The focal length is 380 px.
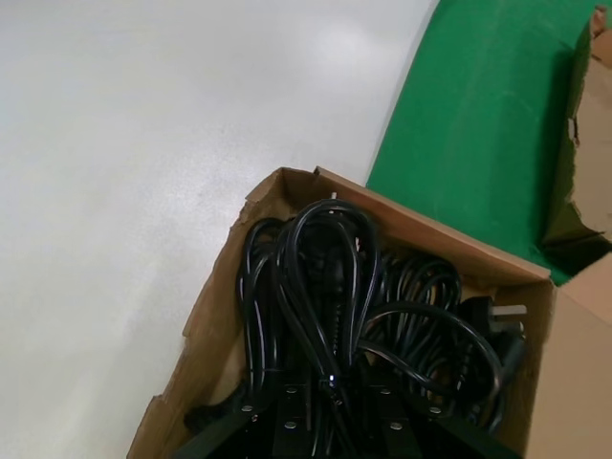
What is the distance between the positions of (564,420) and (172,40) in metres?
0.398

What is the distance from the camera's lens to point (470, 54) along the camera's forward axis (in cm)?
36.1

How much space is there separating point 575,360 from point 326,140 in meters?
0.242

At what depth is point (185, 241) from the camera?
10.28 inches

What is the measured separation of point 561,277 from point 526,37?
252mm

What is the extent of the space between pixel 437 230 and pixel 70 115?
0.268 m

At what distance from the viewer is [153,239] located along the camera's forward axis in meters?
0.257

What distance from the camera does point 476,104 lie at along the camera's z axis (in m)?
0.349

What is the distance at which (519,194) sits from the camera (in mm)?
336

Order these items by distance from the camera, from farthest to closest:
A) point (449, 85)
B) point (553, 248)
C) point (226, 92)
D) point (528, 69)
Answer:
1. point (528, 69)
2. point (449, 85)
3. point (553, 248)
4. point (226, 92)

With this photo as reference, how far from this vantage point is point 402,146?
0.318 meters

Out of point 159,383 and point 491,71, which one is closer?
point 159,383

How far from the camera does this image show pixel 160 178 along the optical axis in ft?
0.880

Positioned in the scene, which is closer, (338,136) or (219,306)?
(219,306)

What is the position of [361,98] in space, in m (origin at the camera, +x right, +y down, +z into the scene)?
(0.047, -0.115, 0.324)

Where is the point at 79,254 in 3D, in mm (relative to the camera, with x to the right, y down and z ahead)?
(-150, 15, 244)

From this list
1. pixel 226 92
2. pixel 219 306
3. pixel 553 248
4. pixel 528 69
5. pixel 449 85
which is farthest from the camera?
pixel 528 69

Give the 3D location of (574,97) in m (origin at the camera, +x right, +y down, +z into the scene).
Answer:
(0.243, -0.123, 0.338)

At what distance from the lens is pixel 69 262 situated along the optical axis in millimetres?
241

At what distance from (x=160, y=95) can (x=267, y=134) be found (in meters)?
0.086

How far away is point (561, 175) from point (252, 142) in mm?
266

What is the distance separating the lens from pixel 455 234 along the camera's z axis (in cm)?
24.7

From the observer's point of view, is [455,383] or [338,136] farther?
[338,136]
